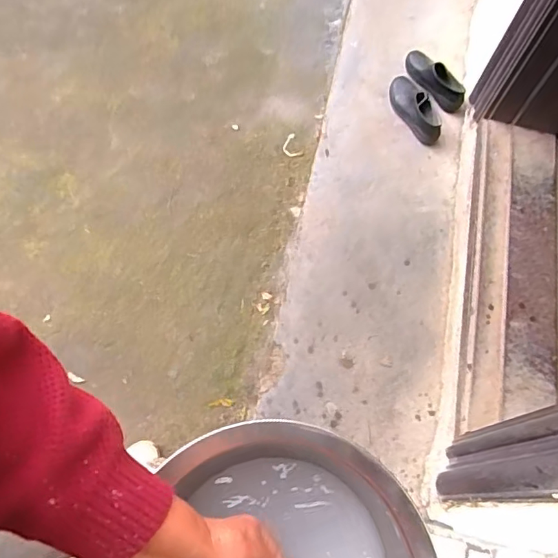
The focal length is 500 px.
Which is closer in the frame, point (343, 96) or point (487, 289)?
point (487, 289)

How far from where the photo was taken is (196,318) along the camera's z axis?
1.31m

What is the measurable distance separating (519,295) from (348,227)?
468 millimetres

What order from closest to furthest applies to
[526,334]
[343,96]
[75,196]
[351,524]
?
[351,524] < [526,334] < [75,196] < [343,96]

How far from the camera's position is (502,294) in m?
1.16

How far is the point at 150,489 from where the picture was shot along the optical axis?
36.3 cm

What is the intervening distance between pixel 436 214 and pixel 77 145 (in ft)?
3.49

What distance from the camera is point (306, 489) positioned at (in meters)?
0.55

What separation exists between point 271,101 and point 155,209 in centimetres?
53.5

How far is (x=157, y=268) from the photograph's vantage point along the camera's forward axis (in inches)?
53.11

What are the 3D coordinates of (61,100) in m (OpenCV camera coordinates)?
(-0.666, -0.546, 1.542)

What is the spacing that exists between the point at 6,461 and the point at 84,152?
134.4cm

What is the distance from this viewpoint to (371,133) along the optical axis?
4.980 feet

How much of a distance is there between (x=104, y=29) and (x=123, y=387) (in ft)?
3.78

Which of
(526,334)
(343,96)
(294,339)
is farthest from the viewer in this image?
(343,96)

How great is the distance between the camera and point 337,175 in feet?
4.74

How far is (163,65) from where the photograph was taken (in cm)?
163.0

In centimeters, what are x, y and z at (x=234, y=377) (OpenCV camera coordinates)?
(-11.3, 24.7, 126.6)

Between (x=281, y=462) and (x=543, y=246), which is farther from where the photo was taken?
(x=543, y=246)

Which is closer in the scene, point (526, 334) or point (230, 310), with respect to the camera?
point (526, 334)

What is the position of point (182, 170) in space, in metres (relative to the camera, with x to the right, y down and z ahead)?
(-0.282, -0.316, 1.473)

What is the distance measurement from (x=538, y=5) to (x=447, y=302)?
0.72m

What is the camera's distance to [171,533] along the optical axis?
0.37 m
